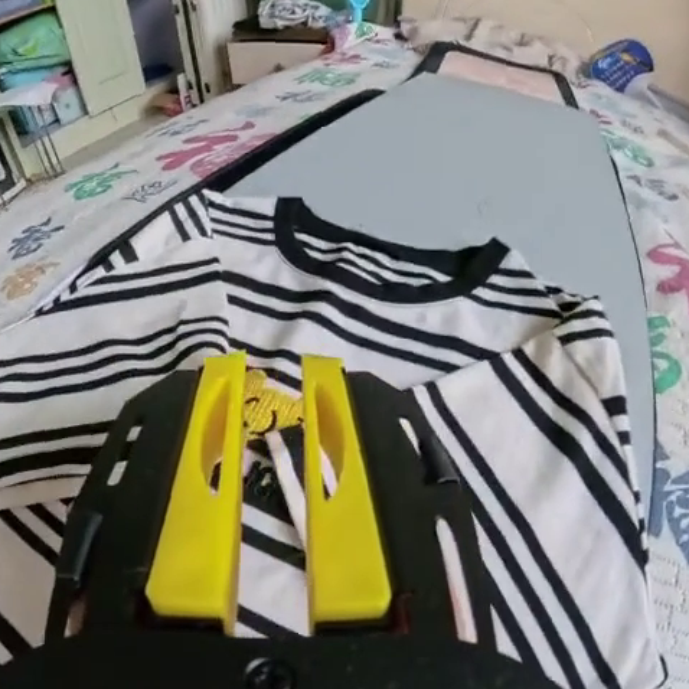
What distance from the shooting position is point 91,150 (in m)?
2.211

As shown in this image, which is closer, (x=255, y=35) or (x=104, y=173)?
(x=104, y=173)

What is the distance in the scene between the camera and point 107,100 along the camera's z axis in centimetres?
225.1

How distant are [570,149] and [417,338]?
726 millimetres

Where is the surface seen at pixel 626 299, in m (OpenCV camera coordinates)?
(0.338, -0.056, 0.430)

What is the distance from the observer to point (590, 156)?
2.477ft

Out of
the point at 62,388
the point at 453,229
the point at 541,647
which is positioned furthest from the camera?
the point at 453,229

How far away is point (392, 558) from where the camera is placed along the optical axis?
0.216 feet

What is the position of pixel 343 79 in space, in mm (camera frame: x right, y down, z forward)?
(26, -799, 1101)

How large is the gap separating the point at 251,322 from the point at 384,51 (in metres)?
1.619

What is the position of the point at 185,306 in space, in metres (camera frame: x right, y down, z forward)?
(-0.143, -0.036, 0.347)

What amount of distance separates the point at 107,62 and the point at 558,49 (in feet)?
8.874

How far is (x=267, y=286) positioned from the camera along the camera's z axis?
14.95 inches

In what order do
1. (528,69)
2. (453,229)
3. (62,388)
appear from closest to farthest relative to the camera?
(62,388)
(453,229)
(528,69)

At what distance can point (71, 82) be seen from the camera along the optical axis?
78.62 inches

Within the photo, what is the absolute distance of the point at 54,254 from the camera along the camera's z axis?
1.482ft

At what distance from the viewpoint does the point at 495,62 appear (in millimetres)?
1350

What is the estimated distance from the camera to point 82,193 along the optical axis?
59.0 centimetres

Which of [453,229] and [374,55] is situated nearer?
[453,229]

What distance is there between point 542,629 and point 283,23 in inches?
89.19

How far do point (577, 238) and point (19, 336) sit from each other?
669 millimetres

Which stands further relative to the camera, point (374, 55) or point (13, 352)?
point (374, 55)

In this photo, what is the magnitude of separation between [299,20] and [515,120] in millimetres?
1389
